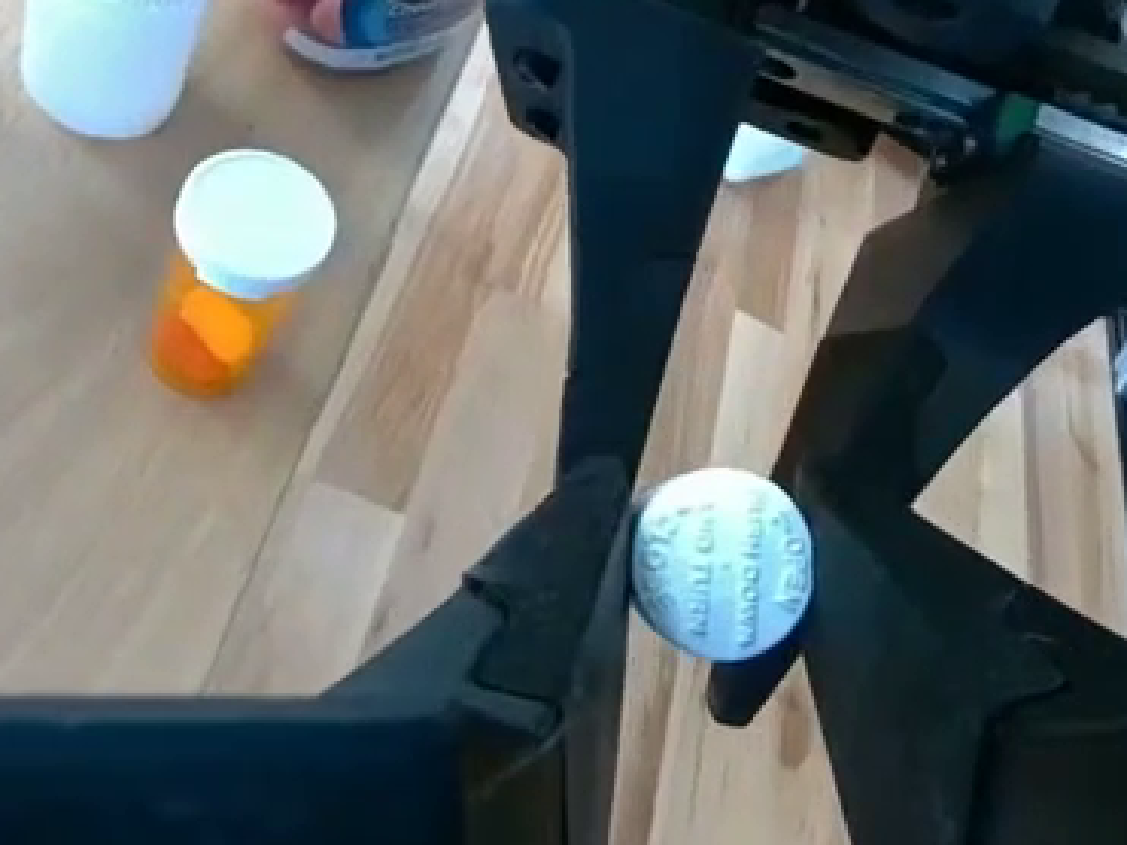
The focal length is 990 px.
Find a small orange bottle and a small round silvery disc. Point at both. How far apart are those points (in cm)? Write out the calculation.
Small orange bottle: pixel (256, 208), depth ~ 17.4 cm
Small round silvery disc: pixel (724, 545), depth ~ 9.7 cm
Gap across the image ~ 8.8 cm
Depth gap = 17.4 - 9.7 = 7.7 cm
Distance = sqrt(gap across the image**2 + depth gap**2) = sqrt(8.8**2 + 7.7**2) = 11.7 cm
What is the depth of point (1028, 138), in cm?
13.2
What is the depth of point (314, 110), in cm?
26.3
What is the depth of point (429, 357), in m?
0.421
